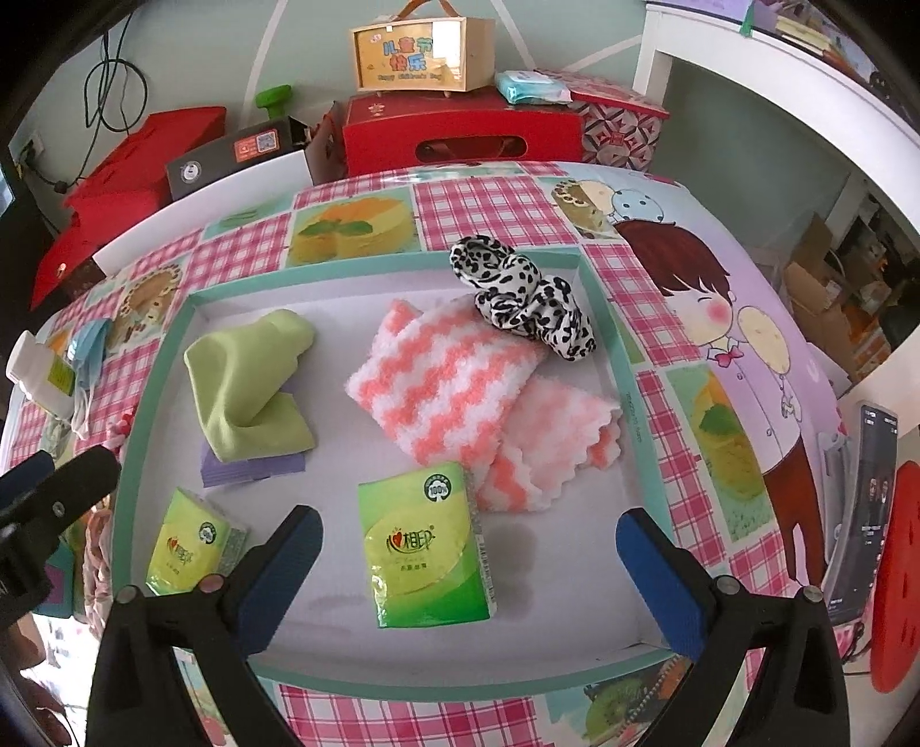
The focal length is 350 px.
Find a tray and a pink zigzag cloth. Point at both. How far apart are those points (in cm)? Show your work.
Tray: at (573, 621), depth ≈ 13.5 cm
Pink zigzag cloth: at (452, 387), depth ≈ 15.2 cm
Gap across the image ≈ 12.1 cm
Depth gap = 15.2 − 13.5 = 1.7 cm
Distance = √(gap across the image² + depth gap²) = √(12.1² + 1.7²) = 12.2 cm
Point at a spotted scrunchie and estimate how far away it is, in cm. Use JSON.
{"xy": [528, 304], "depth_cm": 15.7}
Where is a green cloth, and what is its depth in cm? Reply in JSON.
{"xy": [237, 366], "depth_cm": 14.5}
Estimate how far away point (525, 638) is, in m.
0.13
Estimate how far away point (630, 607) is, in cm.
13.7
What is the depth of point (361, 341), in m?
0.21
